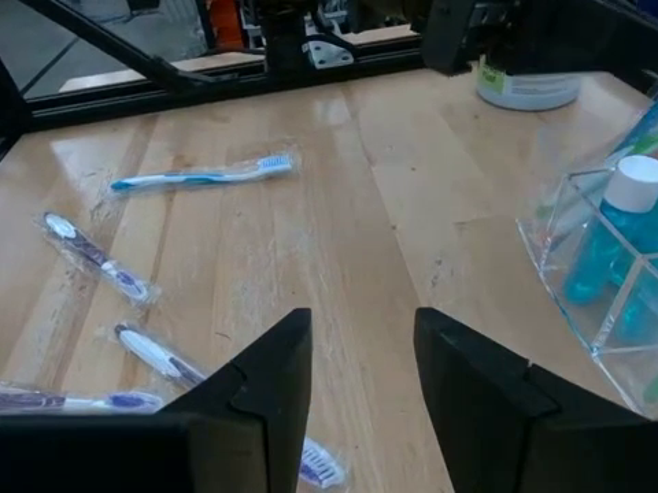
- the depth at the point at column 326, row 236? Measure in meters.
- 0.353 meters or so.
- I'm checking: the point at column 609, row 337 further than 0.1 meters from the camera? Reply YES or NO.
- YES
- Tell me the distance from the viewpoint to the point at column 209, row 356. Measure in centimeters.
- Its depth is about 28.0 centimeters.
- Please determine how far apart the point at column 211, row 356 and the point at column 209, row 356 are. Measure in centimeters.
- About 0.2 centimeters, straight-line.
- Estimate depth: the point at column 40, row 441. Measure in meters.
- It's about 0.035 meters away.
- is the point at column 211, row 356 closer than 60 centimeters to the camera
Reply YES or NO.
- YES
